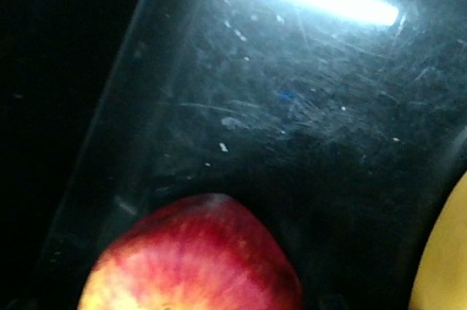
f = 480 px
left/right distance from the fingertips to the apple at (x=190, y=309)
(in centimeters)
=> right 0.4cm
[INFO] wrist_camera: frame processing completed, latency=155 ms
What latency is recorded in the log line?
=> 155 ms
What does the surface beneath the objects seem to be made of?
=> It seems to be made of a smooth, shiny material, possibly plastic.
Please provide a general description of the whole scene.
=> A red and yellow fruit, resembling an apple or a nectarine, is partly visible at the bottom of the view. A yellow object with a curved edge is cut off at the right. The surface around them is dark, scratched and shiny, with a bright reflection near the top.
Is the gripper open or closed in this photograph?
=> This cannot be determined, as no part of the gripper is clearly visible.
